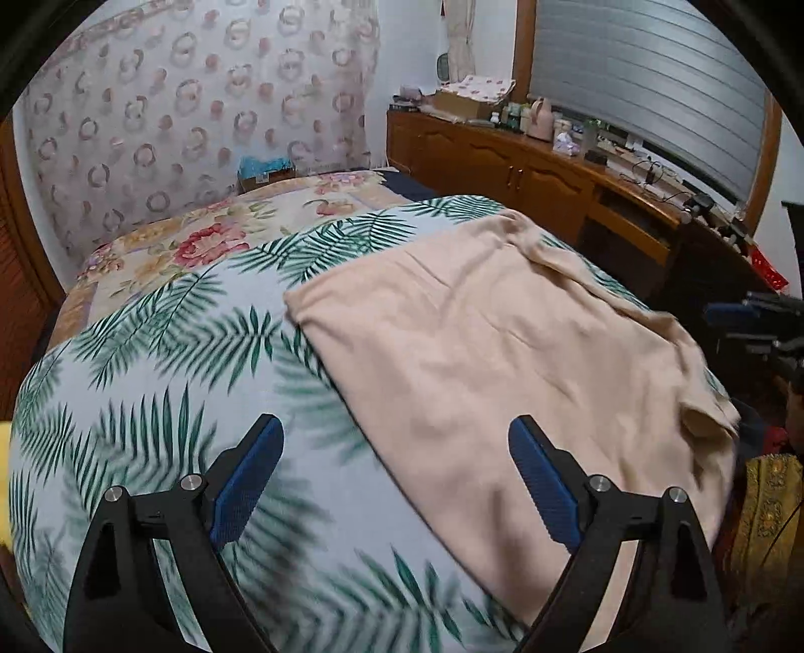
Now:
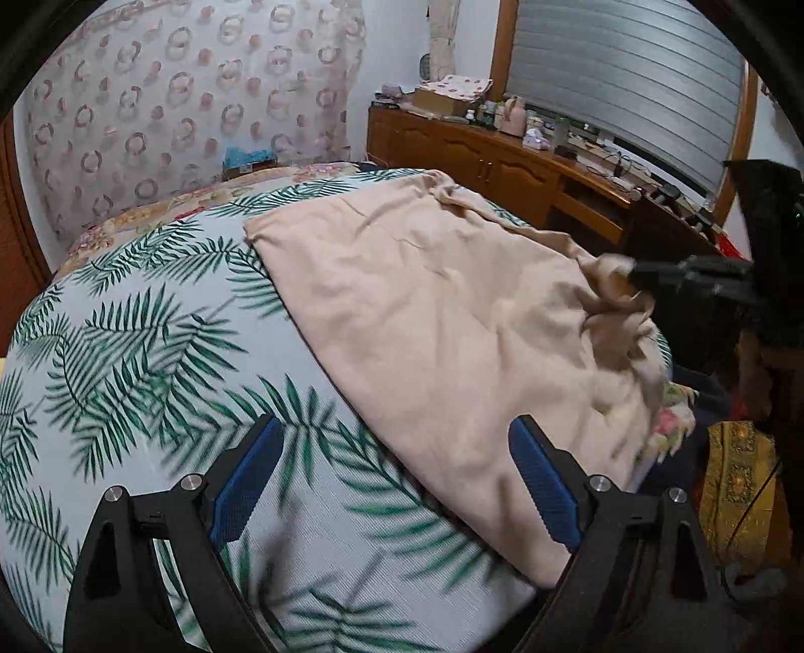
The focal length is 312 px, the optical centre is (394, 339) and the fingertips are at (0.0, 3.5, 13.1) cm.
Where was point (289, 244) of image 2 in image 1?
[354, 334]
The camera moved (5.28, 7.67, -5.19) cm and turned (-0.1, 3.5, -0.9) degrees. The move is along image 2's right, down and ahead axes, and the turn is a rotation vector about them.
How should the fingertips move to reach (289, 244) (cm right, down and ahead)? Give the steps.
Same point in image 1: (354, 334)
Lens distortion: too large to triangulate
Depth by eye ≈ 24.9 cm
Right of the camera ≈ -9.0 cm
Down from the camera ≈ -8.2 cm
From the fingertips = (right, down, depth) − fingertips = (-9.0, -8.2, 24.9) − (0.0, 3.5, 13.1) = (-9.0, -11.7, 11.8) cm
Between the fingers? no
